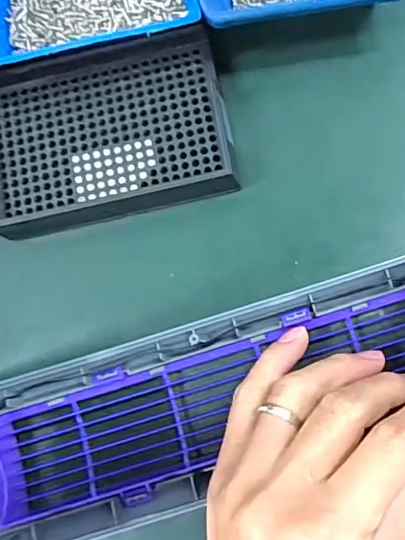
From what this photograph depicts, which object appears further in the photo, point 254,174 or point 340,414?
point 254,174

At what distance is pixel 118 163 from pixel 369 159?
14.1 cm

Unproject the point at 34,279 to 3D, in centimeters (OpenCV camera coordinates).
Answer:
(-9.4, 0.6, 32.7)

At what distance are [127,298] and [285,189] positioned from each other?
112 mm

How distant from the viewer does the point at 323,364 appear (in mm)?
219

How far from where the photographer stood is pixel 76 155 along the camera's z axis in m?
0.306

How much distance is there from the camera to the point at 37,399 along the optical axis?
291 mm

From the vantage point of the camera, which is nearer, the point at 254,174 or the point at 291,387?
the point at 291,387

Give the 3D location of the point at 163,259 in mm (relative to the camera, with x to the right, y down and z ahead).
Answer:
(-20, -6, 307)

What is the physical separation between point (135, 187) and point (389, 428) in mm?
188

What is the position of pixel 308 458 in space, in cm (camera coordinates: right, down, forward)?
(4.0, 7.1, 18.4)

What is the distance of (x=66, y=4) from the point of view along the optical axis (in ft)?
1.033

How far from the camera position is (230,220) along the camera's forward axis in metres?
0.294

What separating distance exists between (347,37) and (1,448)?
29.7 cm

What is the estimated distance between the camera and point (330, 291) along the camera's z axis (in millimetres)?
245

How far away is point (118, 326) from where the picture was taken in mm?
310

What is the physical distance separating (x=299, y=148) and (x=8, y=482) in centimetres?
23.4

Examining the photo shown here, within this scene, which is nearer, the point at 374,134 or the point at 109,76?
the point at 374,134

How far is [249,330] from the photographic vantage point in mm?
258

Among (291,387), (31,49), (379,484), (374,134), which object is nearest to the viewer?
(379,484)

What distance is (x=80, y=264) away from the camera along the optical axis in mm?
323

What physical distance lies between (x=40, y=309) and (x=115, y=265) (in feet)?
0.163

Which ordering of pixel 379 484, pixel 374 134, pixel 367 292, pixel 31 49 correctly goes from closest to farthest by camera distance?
1. pixel 379 484
2. pixel 367 292
3. pixel 374 134
4. pixel 31 49
